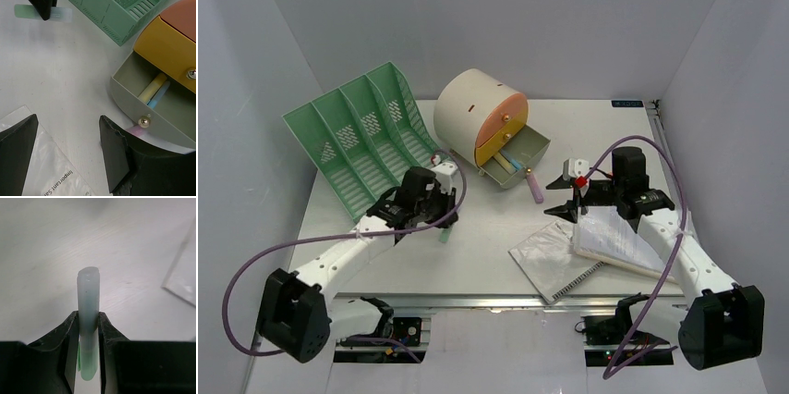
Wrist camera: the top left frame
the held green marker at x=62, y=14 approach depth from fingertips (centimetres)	23
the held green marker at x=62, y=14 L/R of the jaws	left
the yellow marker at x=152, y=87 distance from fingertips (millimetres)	303
